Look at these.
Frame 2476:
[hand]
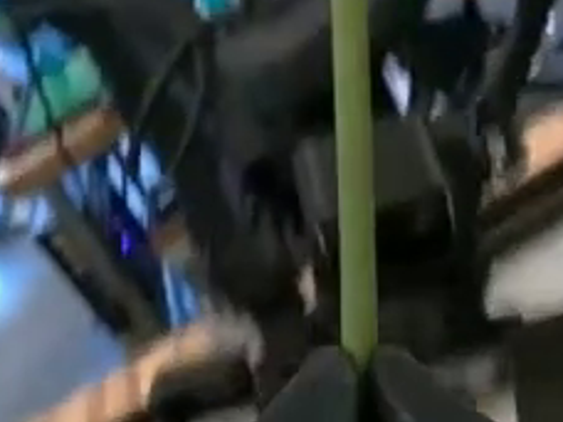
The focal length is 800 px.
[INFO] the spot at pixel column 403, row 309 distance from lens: 10.7 inches
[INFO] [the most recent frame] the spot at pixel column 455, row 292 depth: 10.6 inches
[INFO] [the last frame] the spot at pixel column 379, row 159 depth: 10.0 inches
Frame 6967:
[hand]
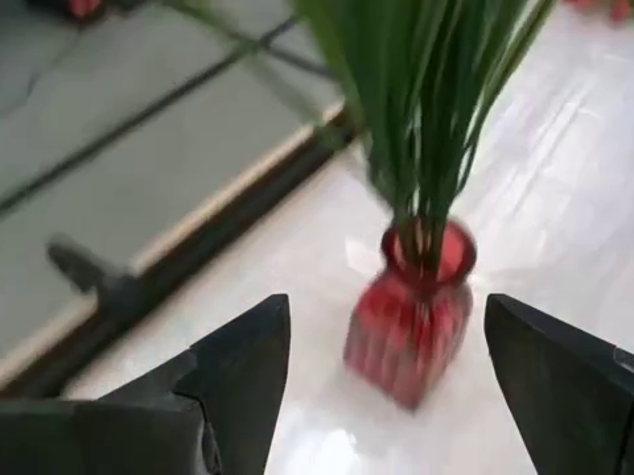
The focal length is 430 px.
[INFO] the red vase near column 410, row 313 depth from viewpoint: 7.1 inches
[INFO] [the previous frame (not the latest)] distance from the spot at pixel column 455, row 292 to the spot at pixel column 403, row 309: 0.7 inches
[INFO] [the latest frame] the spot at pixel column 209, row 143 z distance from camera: 65.2 inches
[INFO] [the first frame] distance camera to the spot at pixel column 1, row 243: 163.0 inches
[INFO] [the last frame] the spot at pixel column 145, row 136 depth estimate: 67.1 inches
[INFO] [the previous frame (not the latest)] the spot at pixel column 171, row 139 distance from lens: 23.3 inches
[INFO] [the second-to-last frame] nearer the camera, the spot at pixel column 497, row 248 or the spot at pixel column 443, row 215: the spot at pixel column 443, row 215
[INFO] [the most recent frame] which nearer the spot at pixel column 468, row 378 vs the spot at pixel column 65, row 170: the spot at pixel column 468, row 378
